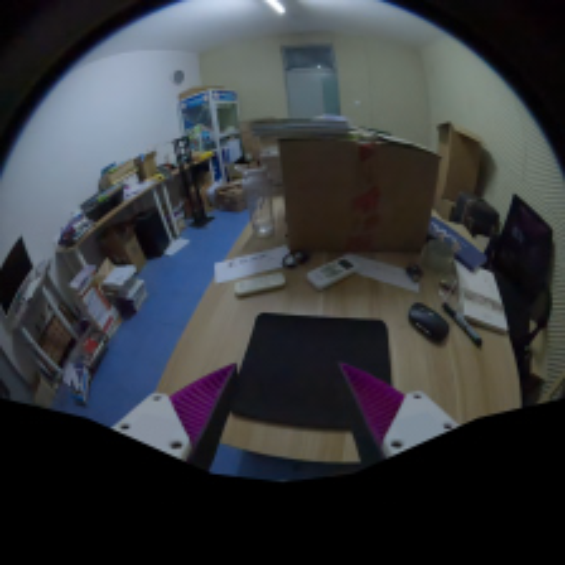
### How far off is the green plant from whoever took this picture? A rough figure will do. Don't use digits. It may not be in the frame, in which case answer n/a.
n/a

### Range to the mouse? A rough figure will do. Don't use digits. It may not be in the frame, in which case answer n/a.
thirty-six centimetres

